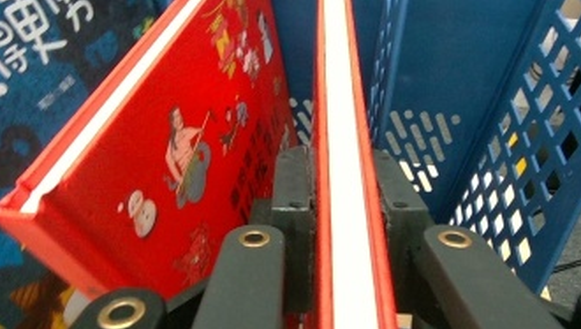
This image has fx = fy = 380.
For this image, determine the depth of pixel [13, 129]. No need to be exact. Spell it out. One hundred fifty-two millimetres.
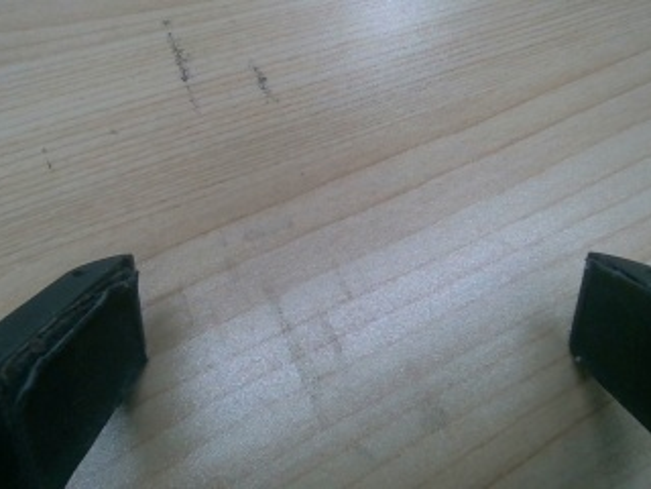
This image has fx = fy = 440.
For this image, determine the depth of pixel [298, 125]. No need to be exact. Spell it out. One hundred twenty-five millimetres.
